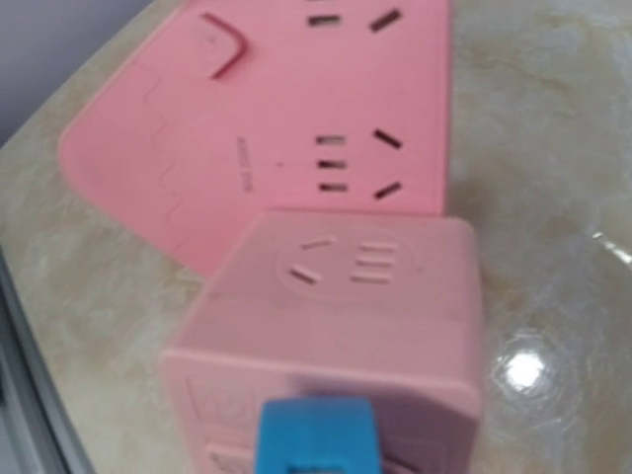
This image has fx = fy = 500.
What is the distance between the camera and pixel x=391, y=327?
8.4 cm
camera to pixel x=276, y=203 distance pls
13.1 cm
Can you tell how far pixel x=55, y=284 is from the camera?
35.3 cm
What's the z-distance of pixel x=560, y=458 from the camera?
19.3 cm
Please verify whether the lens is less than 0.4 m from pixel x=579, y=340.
yes
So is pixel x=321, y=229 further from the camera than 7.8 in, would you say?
no
